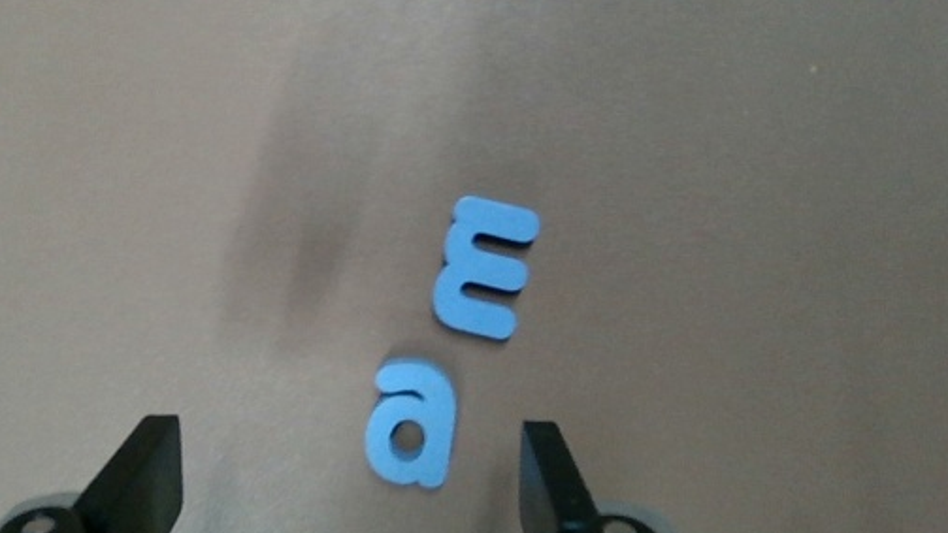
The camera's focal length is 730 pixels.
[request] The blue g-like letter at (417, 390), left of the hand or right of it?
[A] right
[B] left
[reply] A
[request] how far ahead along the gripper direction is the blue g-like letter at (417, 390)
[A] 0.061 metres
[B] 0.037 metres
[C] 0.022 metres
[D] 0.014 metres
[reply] B
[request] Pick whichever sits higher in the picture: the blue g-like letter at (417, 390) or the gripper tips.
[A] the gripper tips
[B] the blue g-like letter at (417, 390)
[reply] B
